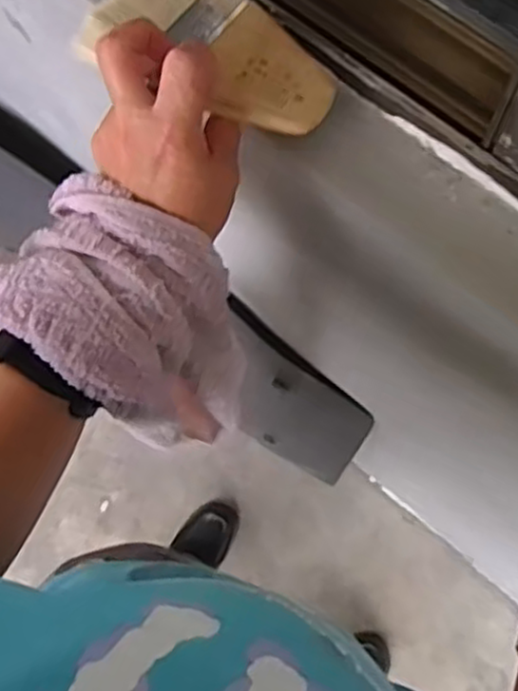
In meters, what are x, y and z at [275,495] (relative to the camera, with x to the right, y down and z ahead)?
(0.032, 0.264, 1.362)

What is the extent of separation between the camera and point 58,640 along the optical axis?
22.5 cm

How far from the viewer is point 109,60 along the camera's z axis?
347mm

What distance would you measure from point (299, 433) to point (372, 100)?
0.893 meters

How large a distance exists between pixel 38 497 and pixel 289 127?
0.792 ft

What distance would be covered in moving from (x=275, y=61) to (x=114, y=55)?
3.80 inches

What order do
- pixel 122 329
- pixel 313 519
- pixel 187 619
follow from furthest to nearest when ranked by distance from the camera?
pixel 313 519, pixel 122 329, pixel 187 619

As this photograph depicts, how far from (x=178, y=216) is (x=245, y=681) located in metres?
0.223

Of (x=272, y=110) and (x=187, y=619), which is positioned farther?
(x=272, y=110)

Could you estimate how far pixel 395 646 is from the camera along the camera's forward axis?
136.5cm

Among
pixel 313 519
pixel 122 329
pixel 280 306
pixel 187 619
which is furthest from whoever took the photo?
pixel 313 519

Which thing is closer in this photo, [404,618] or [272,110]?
[272,110]

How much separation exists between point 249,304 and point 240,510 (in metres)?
0.696

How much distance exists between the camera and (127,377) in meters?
0.388

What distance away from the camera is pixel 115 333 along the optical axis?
0.372 meters

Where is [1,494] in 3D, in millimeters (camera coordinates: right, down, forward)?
(-129, 73, 389)

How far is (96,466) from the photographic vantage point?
1.418m

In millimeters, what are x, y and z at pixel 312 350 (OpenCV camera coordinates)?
(58, 2, 788)

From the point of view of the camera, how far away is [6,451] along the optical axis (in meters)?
0.385

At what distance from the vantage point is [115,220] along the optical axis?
372mm

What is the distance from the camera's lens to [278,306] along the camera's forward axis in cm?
75.6

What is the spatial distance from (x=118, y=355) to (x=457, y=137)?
216 mm
